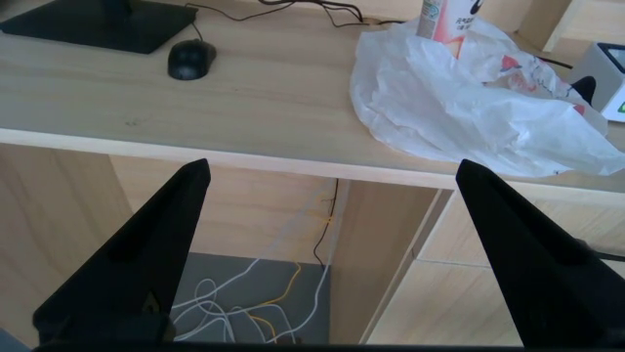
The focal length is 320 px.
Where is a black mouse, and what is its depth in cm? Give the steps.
Location: (190, 60)
Opposite edges: (168, 60), (213, 60)
Size in the image = 213 − 168 = 45 px
Real size ≈ 5.6 cm
Distance from the camera = focal length × real size / size in the image = 320 × 5.6 / 45 = 39.8 cm
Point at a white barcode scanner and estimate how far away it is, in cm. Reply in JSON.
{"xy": [609, 83], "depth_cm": 41.3}
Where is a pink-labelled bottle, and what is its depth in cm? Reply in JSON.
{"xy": [444, 18], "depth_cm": 34.5}
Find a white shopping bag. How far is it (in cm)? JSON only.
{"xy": [469, 93], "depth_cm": 25.5}
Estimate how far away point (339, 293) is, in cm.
93.2
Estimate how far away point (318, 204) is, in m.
0.98
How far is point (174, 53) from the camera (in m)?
0.40
